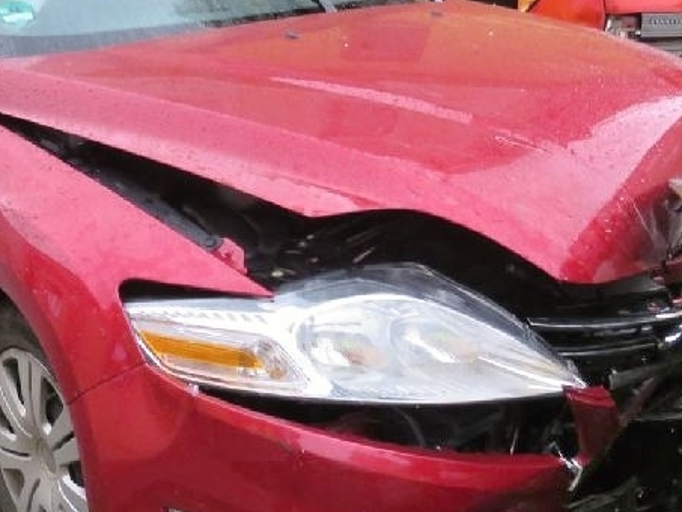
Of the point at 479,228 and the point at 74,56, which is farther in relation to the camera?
the point at 74,56

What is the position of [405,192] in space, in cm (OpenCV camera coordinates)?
(12, -12, 187)

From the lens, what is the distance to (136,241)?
1899mm

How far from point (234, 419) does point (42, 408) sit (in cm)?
69

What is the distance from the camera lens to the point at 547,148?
2056 mm

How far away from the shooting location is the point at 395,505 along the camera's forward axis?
1.72m

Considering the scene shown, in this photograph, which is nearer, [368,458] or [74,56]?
[368,458]

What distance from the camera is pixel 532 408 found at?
1.84 m

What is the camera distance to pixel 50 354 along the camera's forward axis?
1.98m

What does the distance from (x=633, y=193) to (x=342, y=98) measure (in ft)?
2.03

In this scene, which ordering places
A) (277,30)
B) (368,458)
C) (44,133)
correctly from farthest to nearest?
(277,30) → (44,133) → (368,458)

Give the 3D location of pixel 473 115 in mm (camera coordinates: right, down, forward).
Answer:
(273, -292, 2149)

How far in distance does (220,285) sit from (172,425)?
0.85 ft

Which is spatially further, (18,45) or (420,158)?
(18,45)

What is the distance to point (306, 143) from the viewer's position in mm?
1973

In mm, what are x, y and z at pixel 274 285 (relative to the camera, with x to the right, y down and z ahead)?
(-121, 53, 1863)

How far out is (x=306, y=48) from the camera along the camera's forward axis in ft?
8.33

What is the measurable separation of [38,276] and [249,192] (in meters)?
0.46

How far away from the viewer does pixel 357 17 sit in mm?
2933

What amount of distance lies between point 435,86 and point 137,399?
3.21 feet

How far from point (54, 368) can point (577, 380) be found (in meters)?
0.98

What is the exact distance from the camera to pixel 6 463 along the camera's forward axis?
244 centimetres

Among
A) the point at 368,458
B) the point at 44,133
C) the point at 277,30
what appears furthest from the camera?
the point at 277,30
